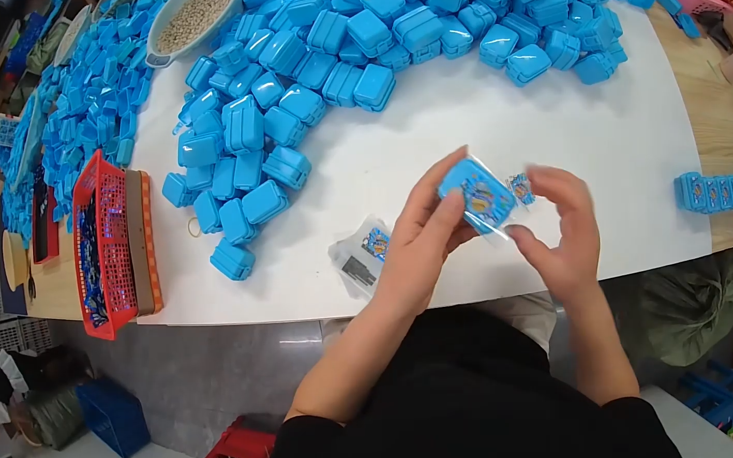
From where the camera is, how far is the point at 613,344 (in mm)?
241

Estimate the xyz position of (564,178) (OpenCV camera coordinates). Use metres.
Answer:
(0.157, -0.044, 0.217)

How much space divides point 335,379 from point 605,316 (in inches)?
11.20

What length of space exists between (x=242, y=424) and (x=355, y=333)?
134.0 cm

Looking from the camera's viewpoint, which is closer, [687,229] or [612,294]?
[687,229]

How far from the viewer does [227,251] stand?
0.422m

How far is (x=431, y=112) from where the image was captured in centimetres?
41.1

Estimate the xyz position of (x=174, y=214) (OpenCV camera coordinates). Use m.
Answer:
(-0.349, -0.030, 0.498)

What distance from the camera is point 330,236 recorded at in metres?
0.433

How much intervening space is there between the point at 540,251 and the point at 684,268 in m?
0.695

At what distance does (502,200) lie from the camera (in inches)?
9.20

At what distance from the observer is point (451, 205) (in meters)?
0.243

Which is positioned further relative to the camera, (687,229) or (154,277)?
(154,277)

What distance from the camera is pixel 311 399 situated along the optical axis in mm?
314

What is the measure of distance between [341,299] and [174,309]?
33.1cm

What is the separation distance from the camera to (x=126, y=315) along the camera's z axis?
40.5 centimetres

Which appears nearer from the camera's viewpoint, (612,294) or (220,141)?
(220,141)

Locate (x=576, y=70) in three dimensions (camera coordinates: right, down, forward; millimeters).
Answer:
(301, -246, 353)

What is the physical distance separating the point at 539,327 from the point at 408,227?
38.5cm

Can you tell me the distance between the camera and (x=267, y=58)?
38.0 centimetres

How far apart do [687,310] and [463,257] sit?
71.6cm
